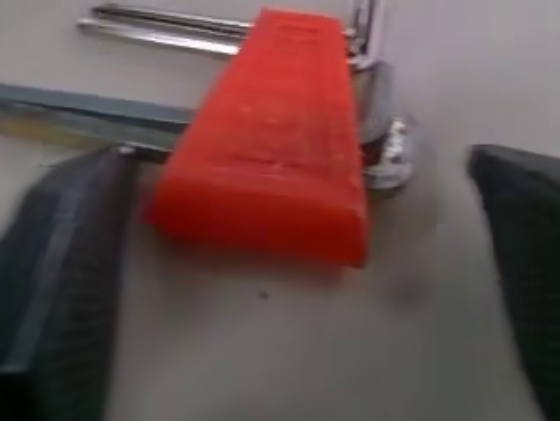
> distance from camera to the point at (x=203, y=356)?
8.8 cm.
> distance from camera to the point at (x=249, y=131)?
9.8 cm.
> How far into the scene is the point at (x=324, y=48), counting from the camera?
11.1 cm.
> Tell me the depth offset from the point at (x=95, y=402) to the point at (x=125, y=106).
3.0 cm.
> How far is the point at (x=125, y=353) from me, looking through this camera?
8.7 cm.
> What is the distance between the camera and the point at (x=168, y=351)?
8.7 cm.
